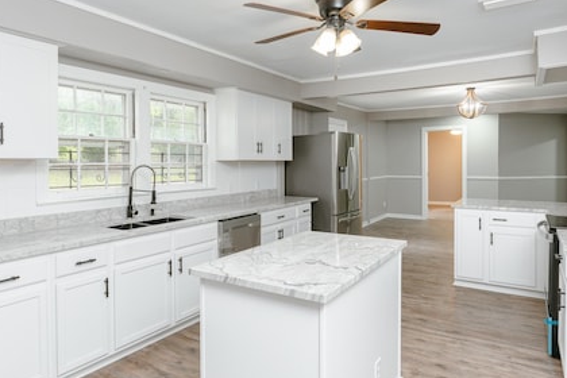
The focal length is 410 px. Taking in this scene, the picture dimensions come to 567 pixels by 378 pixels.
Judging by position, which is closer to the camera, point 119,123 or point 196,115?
point 119,123

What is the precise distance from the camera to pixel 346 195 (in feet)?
18.2

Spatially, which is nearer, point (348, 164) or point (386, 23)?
point (386, 23)

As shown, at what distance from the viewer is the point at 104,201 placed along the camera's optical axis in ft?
11.1

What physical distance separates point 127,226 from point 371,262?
6.89ft

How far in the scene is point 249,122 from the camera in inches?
182

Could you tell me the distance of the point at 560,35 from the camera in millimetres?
3327

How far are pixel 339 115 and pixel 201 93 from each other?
3363mm

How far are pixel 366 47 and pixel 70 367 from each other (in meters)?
3.39

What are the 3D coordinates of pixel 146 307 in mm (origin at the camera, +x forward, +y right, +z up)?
(3075, -999, -849)

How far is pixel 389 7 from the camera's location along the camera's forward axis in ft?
9.18

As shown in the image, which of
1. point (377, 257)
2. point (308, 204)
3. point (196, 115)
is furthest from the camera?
point (308, 204)

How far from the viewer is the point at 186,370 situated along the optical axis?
9.23 feet

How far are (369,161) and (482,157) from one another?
225 cm

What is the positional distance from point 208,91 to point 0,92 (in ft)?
7.37

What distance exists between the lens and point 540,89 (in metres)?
6.10

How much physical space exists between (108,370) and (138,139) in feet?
6.00

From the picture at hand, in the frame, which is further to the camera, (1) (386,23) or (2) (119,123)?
(2) (119,123)

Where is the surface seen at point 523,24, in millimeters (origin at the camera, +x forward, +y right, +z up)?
(3204, 1878, 1292)

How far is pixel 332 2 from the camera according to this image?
8.00 feet

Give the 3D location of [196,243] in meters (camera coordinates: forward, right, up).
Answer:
(3.49, -0.73, -0.45)

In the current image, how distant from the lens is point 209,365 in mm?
1924

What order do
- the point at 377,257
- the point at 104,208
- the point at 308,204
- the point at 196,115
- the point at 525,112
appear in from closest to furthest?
the point at 377,257, the point at 104,208, the point at 196,115, the point at 308,204, the point at 525,112
